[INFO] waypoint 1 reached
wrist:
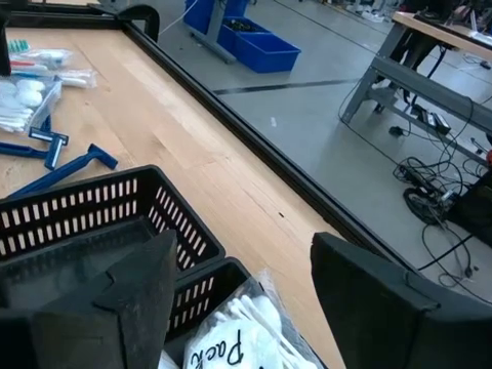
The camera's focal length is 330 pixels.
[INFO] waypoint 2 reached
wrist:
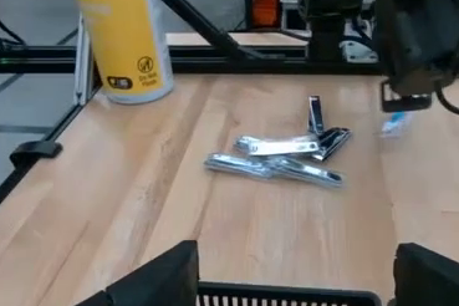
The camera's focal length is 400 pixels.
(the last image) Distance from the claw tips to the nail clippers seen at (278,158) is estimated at 345 mm.
